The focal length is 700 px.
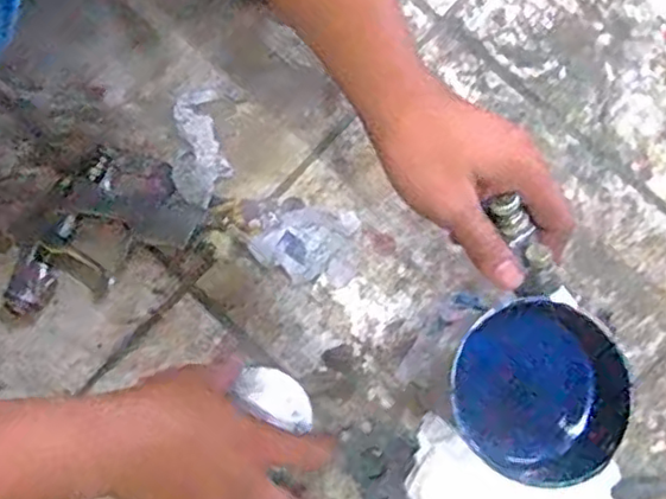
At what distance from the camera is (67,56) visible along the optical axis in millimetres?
567

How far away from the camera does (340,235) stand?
54.2 centimetres

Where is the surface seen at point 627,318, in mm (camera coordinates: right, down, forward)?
(222, 50, 548)

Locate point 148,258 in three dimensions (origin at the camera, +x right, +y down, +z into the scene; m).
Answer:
(-0.143, 0.006, 0.544)

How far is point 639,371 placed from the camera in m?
0.546

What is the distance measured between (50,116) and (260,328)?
0.241 m

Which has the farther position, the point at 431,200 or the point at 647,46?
the point at 647,46

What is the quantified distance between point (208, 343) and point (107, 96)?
0.217 metres

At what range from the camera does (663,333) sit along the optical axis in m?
0.547

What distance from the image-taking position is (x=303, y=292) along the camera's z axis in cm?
53.6

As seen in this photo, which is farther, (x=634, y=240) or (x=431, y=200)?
(x=634, y=240)

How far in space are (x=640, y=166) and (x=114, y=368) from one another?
0.444m

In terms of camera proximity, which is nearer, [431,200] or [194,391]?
[431,200]

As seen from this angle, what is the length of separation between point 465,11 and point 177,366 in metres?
0.371

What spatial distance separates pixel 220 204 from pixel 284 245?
0.197 ft

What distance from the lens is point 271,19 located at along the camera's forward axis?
0.567m

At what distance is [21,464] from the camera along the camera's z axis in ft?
1.757

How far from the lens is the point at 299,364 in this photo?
54.4cm

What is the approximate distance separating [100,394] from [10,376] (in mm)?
68

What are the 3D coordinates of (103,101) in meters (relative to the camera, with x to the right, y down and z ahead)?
(-0.189, -0.123, 0.563)

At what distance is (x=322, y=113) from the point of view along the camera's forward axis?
56.1cm
